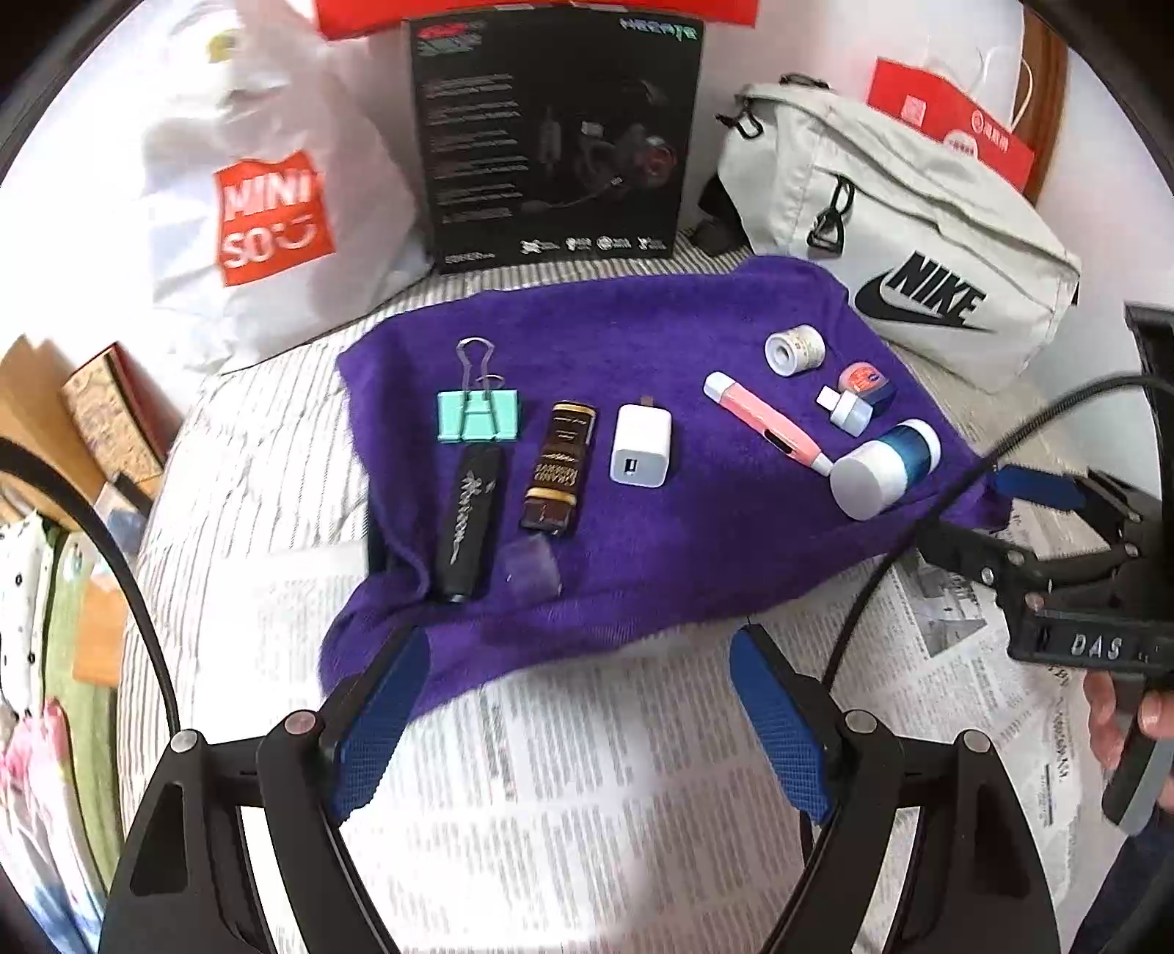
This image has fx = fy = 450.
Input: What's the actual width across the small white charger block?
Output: ~1.0 inches
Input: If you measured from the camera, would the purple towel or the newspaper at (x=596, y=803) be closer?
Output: The newspaper
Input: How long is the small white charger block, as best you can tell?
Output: ~1.6 inches
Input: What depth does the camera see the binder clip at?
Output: ~9.0 inches
